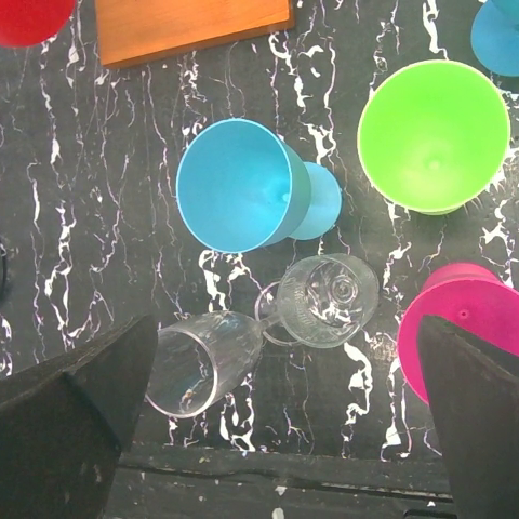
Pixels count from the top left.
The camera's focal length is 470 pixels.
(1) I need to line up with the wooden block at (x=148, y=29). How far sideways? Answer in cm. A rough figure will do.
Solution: left 13cm
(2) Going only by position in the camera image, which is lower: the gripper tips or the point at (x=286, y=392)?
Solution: the point at (x=286, y=392)
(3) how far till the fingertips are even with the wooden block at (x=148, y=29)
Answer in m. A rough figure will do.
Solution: approximately 0.41m
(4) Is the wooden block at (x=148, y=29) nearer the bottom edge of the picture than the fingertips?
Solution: no
